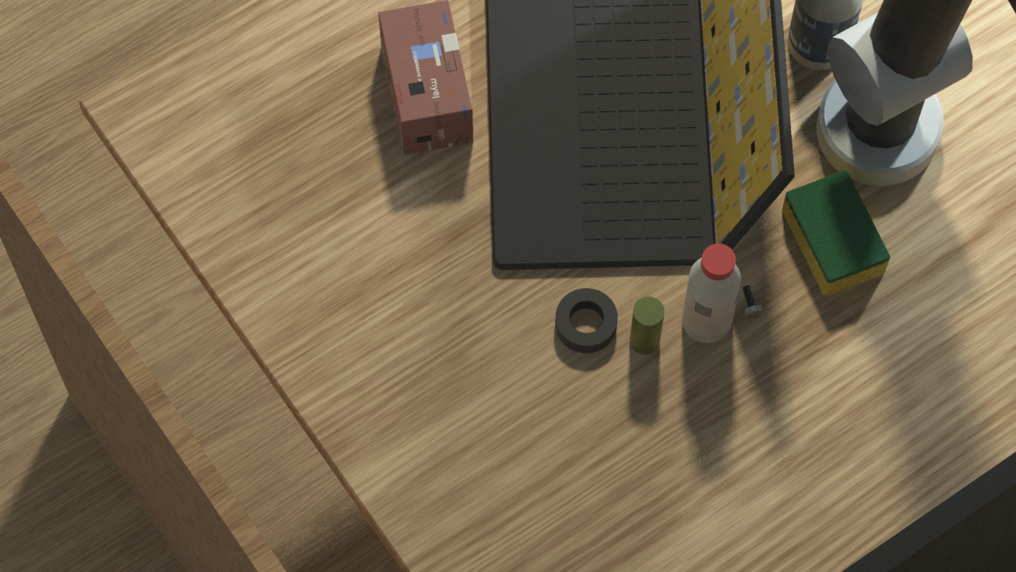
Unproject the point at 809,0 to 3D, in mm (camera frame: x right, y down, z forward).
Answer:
(280, -265, 2433)

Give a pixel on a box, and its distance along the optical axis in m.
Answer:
(426, 77), 2.449 m

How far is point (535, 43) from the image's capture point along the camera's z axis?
8.300 feet

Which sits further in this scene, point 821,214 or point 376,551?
point 376,551

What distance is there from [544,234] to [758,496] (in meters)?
0.319

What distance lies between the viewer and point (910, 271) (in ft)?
8.042

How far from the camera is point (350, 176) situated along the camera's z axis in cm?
248.7

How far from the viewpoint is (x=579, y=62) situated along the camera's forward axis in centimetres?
252.1

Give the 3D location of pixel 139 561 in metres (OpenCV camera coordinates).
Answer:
(-0.425, 0.317, 3.018)

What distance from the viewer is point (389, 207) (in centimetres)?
247.5

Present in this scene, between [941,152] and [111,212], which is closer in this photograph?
[941,152]

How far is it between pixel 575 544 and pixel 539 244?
0.954 feet

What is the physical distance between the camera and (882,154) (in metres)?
2.460

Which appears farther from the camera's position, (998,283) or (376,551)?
(376,551)

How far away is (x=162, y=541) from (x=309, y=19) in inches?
29.88

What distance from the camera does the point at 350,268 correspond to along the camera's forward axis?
2451mm

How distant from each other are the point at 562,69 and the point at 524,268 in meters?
0.209

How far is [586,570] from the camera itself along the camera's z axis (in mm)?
2338
